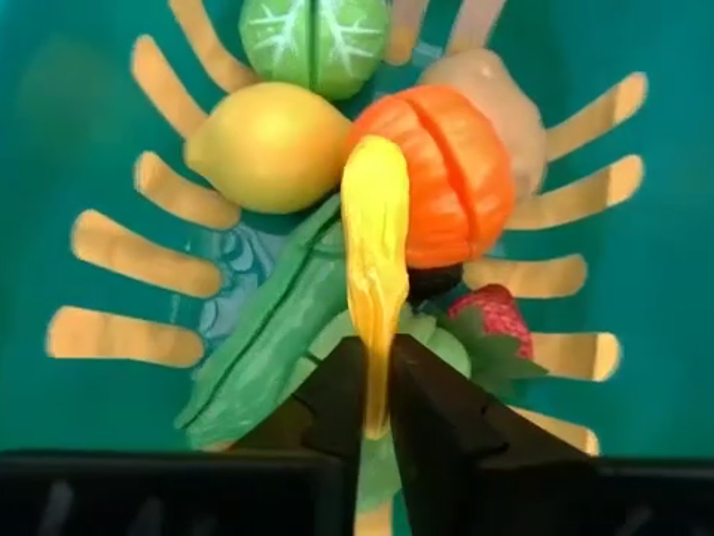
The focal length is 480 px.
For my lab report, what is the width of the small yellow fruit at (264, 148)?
43 mm.
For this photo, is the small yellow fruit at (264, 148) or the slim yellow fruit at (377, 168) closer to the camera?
The slim yellow fruit.
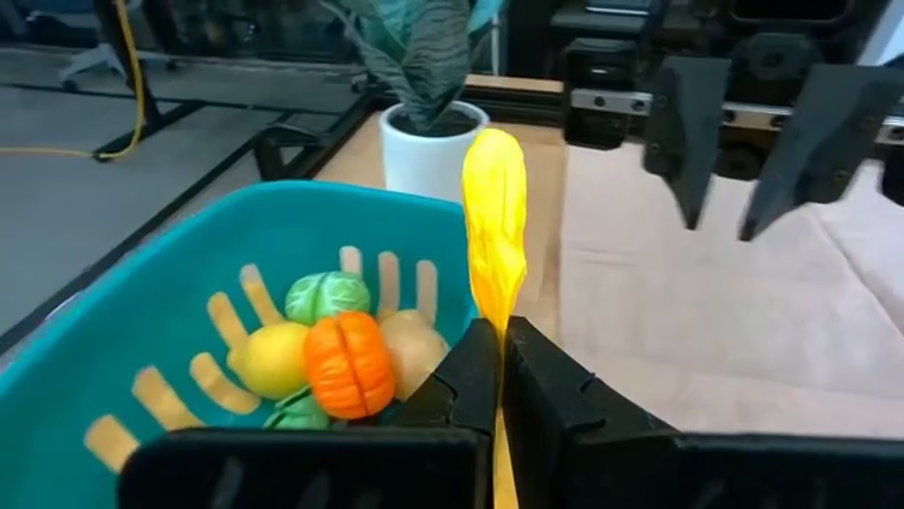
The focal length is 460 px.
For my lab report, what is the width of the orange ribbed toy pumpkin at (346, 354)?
37 mm.
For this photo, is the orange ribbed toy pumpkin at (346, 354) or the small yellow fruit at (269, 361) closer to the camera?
The orange ribbed toy pumpkin.
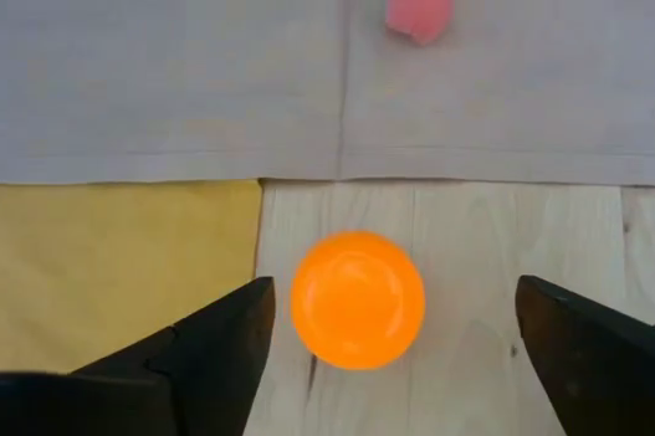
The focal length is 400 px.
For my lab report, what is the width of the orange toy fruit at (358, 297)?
47 mm.
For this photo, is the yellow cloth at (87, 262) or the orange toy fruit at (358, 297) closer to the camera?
The orange toy fruit.
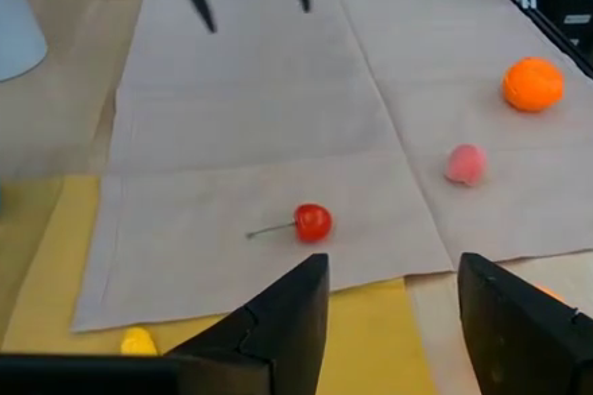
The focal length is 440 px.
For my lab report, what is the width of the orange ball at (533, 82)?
49 mm.
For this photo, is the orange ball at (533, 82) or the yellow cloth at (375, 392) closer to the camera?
The yellow cloth.
